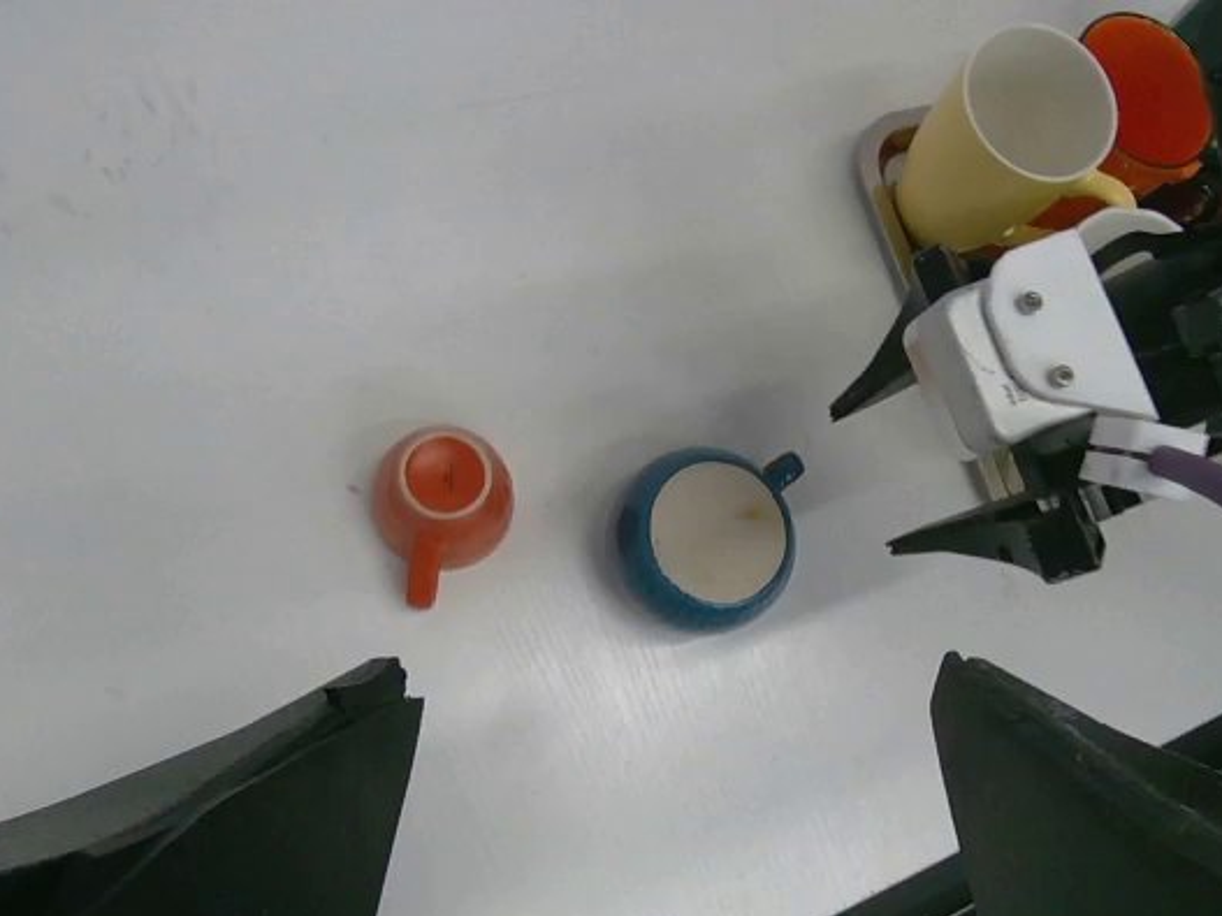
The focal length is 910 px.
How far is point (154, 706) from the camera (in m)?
0.380
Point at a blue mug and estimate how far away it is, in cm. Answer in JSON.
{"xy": [708, 543], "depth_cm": 39.1}
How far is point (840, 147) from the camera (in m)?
0.511
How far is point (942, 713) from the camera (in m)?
0.145
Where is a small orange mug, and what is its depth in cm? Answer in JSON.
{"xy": [444, 488], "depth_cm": 37.4}
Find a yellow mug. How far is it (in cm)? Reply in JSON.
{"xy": [1016, 137], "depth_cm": 46.8}
